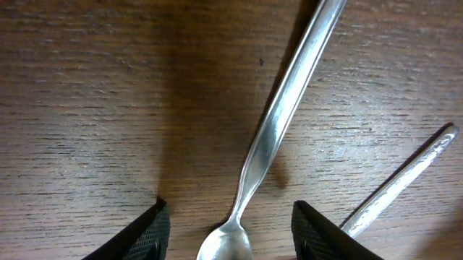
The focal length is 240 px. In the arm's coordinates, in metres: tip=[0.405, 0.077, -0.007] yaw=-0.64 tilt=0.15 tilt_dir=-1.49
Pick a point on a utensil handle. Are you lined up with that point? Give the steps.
Utensil handle: pixel (369, 211)
Where the gripper would land: (229, 203)
Error right in the picture ≈ 0.068 m
Error up in the picture ≈ -0.013 m
Picture right, in the arm's axes = (cos(yaw), sin(yaw)) = (cos(-0.64), sin(-0.64)) = (0.802, -0.597)
Picture up, in the arm's axes = (-sin(yaw), cos(yaw)) = (0.597, 0.802)
Move = error right × picture right + error up × picture up = 0.068 × (0.802, -0.597) + (-0.013) × (0.597, 0.802) = (0.047, -0.051) m
Goal = tip + move = (0.405, 0.077) + (0.047, -0.051) = (0.452, 0.026) m
Length of the move = √(0.047² + (-0.051)²) = 0.069 m
Lined up (within 0.02 m)? 0.069 ≥ 0.02, so no
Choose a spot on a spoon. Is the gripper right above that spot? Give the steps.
Spoon: pixel (226, 245)
Where the gripper would land: (229, 203)
Error right in the picture ≈ -0.001 m
Error up in the picture ≈ -0.025 m
Picture right, in the arm's axes = (cos(yaw), sin(yaw)) = (cos(-0.64), sin(-0.64)) = (0.802, -0.597)
Picture up, in the arm's axes = (-sin(yaw), cos(yaw)) = (0.597, 0.802)
Move = error right × picture right + error up × picture up = -0.001 × (0.802, -0.597) + (-0.025) × (0.597, 0.802) = (-0.016, -0.019) m
Goal = tip + move = (0.405, 0.077) + (-0.016, -0.019) = (0.389, 0.058) m
Length of the move = √((-0.016)² + (-0.019)²) = 0.025 m
Lined up (within 0.02 m)? 0.025 ≥ 0.02, so no
